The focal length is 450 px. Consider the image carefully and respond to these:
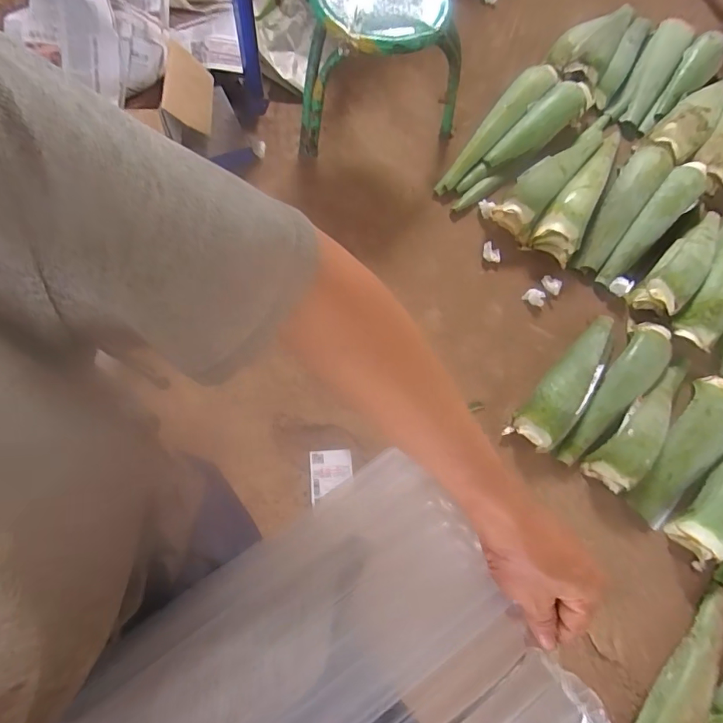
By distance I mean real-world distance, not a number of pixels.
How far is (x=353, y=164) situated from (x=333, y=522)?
98.1cm

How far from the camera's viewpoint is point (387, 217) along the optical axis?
1.06 metres

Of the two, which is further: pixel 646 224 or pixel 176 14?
pixel 176 14

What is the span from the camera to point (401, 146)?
1.12 meters

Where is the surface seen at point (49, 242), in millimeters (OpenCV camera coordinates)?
(-106, -41, 154)

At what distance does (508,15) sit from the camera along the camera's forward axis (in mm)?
1324

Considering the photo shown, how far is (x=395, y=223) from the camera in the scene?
1058mm

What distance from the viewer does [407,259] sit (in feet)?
3.38

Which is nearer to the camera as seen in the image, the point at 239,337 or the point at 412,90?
the point at 239,337

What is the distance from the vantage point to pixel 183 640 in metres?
0.31

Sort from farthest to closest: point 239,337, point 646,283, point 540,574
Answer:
1. point 646,283
2. point 540,574
3. point 239,337

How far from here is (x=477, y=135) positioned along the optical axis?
3.581ft

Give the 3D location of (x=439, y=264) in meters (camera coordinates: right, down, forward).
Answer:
(0.177, -0.219, 1.022)

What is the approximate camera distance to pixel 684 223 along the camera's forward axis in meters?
1.06

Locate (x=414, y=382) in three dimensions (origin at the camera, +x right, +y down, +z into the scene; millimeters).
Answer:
(34, 14, 287)

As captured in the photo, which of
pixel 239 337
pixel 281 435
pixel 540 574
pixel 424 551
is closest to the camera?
pixel 239 337

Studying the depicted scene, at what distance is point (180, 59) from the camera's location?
949 millimetres

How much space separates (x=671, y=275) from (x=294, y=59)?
1.03 metres

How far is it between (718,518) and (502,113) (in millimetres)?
967

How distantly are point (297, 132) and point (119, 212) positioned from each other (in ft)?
3.55

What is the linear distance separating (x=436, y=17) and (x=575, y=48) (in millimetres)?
526

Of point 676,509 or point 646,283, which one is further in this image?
point 646,283

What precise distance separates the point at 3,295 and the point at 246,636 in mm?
263
